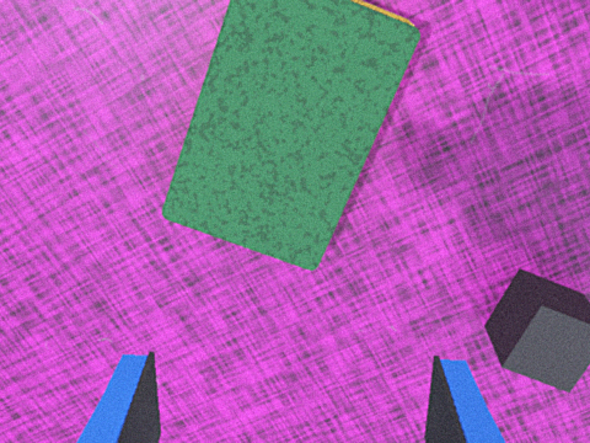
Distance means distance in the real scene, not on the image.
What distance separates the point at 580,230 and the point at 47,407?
0.281 meters

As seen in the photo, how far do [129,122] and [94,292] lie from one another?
0.088 m

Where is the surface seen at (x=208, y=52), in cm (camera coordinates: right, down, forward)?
(-3.6, -7.0, 27.8)

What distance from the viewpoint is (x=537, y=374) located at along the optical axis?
29.6cm

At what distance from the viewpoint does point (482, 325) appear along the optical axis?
32.6 cm

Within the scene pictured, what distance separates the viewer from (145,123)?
0.291m

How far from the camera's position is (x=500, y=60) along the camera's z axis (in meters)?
0.276

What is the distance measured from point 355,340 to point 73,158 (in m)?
0.158

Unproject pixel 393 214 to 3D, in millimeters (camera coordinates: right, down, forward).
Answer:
(45, -3, 304)

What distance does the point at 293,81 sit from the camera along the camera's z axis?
25.4 cm

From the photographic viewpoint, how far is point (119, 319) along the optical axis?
331 mm

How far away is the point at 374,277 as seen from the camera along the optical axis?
1.041 ft

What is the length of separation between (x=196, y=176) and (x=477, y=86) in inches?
4.81

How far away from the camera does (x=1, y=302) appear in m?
0.329
